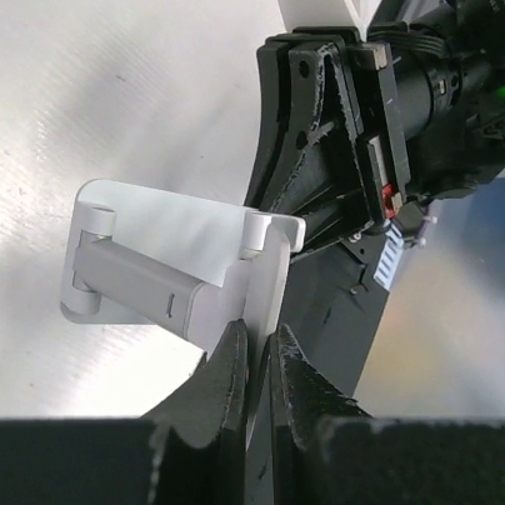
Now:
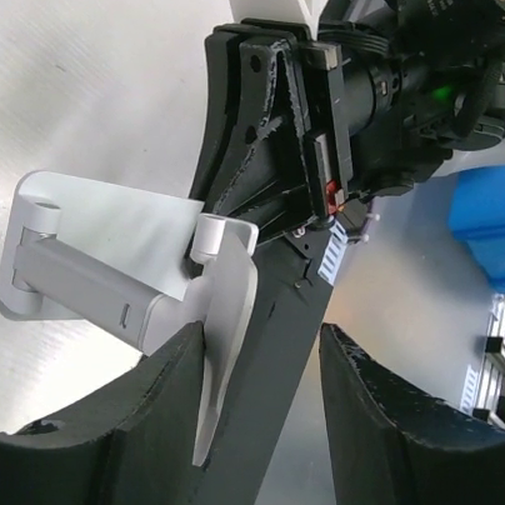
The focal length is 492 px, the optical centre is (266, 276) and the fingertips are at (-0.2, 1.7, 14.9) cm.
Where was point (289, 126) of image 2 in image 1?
[341, 130]
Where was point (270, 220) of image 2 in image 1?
[326, 226]
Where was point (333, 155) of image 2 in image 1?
[388, 158]
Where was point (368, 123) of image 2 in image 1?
[426, 124]
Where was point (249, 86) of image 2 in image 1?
[299, 92]
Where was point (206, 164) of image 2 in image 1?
[260, 172]
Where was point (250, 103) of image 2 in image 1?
[300, 108]
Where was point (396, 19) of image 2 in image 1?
[455, 17]
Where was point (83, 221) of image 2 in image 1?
[135, 222]
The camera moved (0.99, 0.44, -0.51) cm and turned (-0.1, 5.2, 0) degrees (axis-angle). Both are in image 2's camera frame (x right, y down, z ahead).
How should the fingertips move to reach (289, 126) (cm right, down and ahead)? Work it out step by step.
In image 1: (341, 130)
Lens distortion: small
Without the rotation = (341, 130) rotated by (0.1, -5.2, 0) degrees = (296, 130)
Parallax in x = 296 - 289 = 7 px, too small to triangulate
Depth by eye ≈ 25.0 cm
Right of the camera = (x - centre x) × depth / focal length = (289 - 266) × 25.0 / 492 = 1.2 cm
Down from the camera = (y - centre y) × depth / focal length = (126 - 276) × 25.0 / 492 = -7.6 cm
Offset = (right, down, depth) - fingertips = (1.2, -7.6, 25.0) - (-0.2, 1.7, 14.9) = (1.4, -9.3, 10.1) cm
Would the fingertips close on that exact spot? no
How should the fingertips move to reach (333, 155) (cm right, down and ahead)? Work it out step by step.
In image 1: (388, 158)
Lens distortion: small
Without the rotation = (388, 158) rotated by (0.1, -5.2, 0) degrees = (342, 159)
Parallax in x = 342 - 333 = 9 px, too small to triangulate
Depth by eye ≈ 26.3 cm
Right of the camera = (x - centre x) × depth / focal length = (333 - 266) × 26.3 / 492 = 3.6 cm
Down from the camera = (y - centre y) × depth / focal length = (155 - 276) × 26.3 / 492 = -6.5 cm
Offset = (right, down, depth) - fingertips = (3.6, -6.5, 26.3) - (-0.2, 1.7, 14.9) = (3.8, -8.2, 11.4) cm
Would the fingertips close on that exact spot? no
